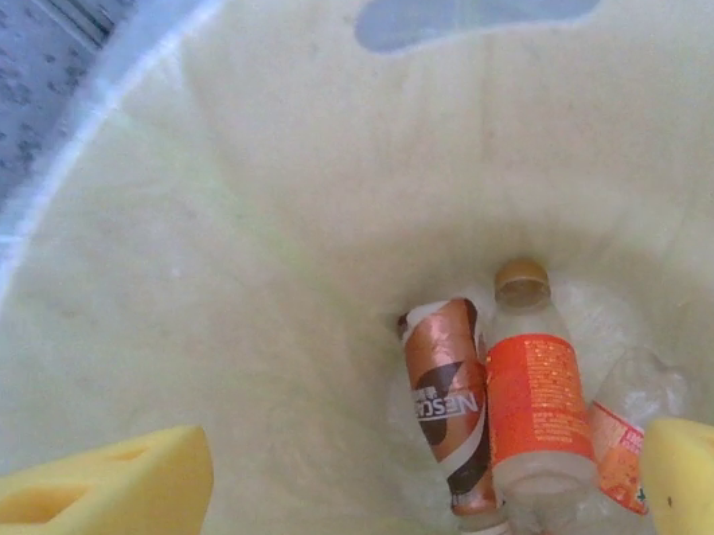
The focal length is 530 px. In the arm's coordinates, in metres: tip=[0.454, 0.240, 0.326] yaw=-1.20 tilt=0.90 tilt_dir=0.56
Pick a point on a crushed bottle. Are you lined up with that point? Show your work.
Crushed bottle: at (623, 444)
Spot straight below the gripper: (520, 476)
Error right in the picture ≈ 0.058 m
Error up in the picture ≈ 0.016 m
Picture right, in the arm's axes = (cos(yaw), sin(yaw)) = (cos(-1.20), sin(-1.20)) = (0.362, -0.932)
Picture up, in the arm's axes = (-sin(yaw), cos(yaw)) = (0.932, 0.362)
Move = error right × picture right + error up × picture up = 0.058 × (0.362, -0.932) + 0.016 × (0.932, 0.362) = (0.036, -0.048) m
Goal = tip + move = (0.454, 0.240) + (0.036, -0.048) = (0.490, 0.192) m
Length of the move = √(0.036² + (-0.048)²) = 0.060 m
Lined up (within 0.02 m)? 0.060 ≥ 0.02, so no
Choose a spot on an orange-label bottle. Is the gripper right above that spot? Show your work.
Orange-label bottle: at (533, 398)
Spot straight below the gripper: (520, 476)
Error right in the picture ≈ 0.011 m
Error up in the picture ≈ 0.041 m
Picture right, in the arm's axes = (cos(yaw), sin(yaw)) = (cos(-1.20), sin(-1.20)) = (0.362, -0.932)
Picture up, in the arm's axes = (-sin(yaw), cos(yaw)) = (0.932, 0.362)
Move = error right × picture right + error up × picture up = 0.011 × (0.362, -0.932) + 0.041 × (0.932, 0.362) = (0.042, 0.005) m
Goal = tip + move = (0.454, 0.240) + (0.042, 0.005) = (0.496, 0.245) m
Length of the move = √(0.042² + 0.005²) = 0.042 m
Lined up (within 0.02 m)? 0.042 ≥ 0.02, so no
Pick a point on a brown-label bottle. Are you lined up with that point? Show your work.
Brown-label bottle: at (452, 410)
Spot straight below the gripper: (520, 476)
Error right in the picture ≈ -0.042 m
Error up in the picture ≈ 0.040 m
Picture right, in the arm's axes = (cos(yaw), sin(yaw)) = (cos(-1.20), sin(-1.20)) = (0.362, -0.932)
Picture up, in the arm's axes = (-sin(yaw), cos(yaw)) = (0.932, 0.362)
Move = error right × picture right + error up × picture up = -0.042 × (0.362, -0.932) + 0.040 × (0.932, 0.362) = (0.022, 0.054) m
Goal = tip + move = (0.454, 0.240) + (0.022, 0.054) = (0.476, 0.294) m
Length of the move = √(0.022² + 0.054²) = 0.058 m
Lined up (within 0.02 m)? 0.058 ≥ 0.02, so no
